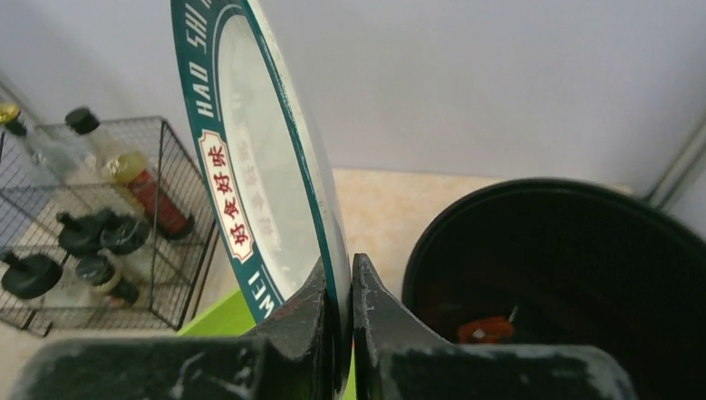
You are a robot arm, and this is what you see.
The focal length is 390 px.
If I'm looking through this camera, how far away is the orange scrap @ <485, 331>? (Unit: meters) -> I'd say 0.484 m.
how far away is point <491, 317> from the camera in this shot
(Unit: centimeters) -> I'd say 48.8 cm.
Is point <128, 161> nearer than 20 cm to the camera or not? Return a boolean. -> false
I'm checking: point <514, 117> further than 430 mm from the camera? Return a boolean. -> true
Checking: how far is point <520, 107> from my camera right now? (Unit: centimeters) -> 57.6 cm or so.
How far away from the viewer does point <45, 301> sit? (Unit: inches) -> I'd estimate 20.7 in.
